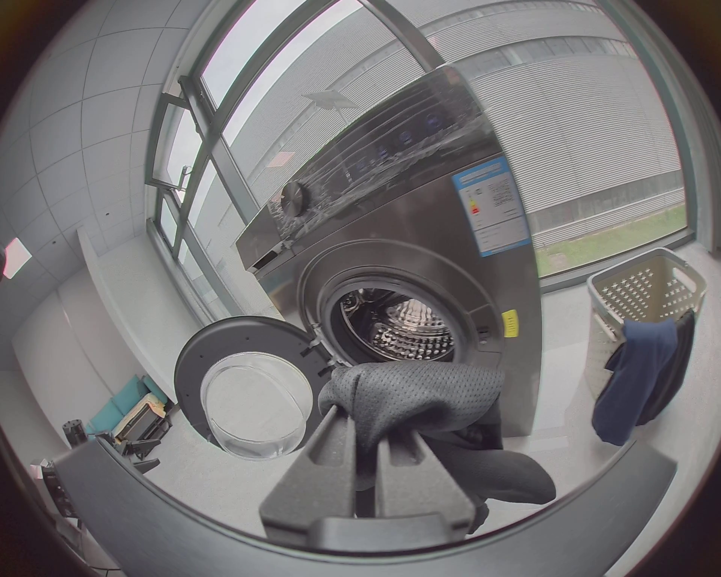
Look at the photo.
quick check: point column 239, row 163 or point column 277, row 293 closer to cam? -> Point column 277, row 293.
between point column 266, row 221 and point column 297, row 357 which is further from camera -> Point column 297, row 357.
Which would the camera see as farther away: point column 307, row 343 or point column 433, row 221? -> Point column 307, row 343.
